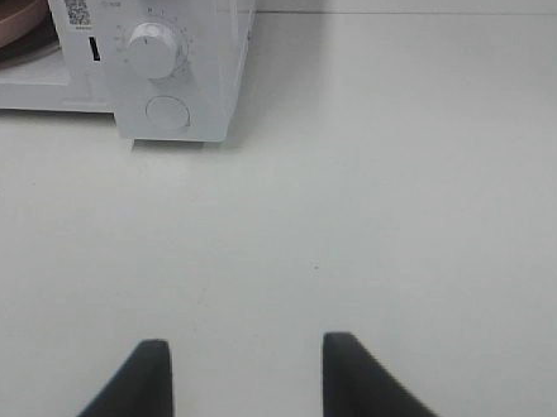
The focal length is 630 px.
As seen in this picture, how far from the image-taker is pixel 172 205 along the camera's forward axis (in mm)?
495

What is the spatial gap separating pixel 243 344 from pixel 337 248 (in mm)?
104

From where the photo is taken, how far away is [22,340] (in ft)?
1.343

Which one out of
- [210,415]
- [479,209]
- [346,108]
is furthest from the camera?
[346,108]

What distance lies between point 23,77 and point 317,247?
0.977ft

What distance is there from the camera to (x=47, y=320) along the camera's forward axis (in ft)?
1.379

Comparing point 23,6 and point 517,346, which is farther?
point 23,6

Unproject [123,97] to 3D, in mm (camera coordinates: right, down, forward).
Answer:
(-123, -88, 496)

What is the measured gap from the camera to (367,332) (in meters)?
0.414

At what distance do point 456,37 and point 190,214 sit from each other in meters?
0.346

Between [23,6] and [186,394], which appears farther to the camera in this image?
[23,6]

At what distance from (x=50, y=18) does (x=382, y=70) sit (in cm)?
32.1

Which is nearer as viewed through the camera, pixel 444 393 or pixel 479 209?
pixel 444 393

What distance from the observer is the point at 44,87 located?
53.3 centimetres

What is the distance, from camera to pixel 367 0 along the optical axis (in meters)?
0.710

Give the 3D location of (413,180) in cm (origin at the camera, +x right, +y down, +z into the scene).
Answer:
(10.7, -2.3, 51.3)

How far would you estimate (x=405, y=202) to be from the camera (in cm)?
49.5

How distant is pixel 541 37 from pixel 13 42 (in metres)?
0.510

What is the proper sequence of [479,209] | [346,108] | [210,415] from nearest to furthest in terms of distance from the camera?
[210,415]
[479,209]
[346,108]

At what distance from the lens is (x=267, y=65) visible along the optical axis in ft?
2.056

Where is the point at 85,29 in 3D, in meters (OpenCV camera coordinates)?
(-0.143, -0.133, 0.466)

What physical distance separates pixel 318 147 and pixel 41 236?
0.237 metres

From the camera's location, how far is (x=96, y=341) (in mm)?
409
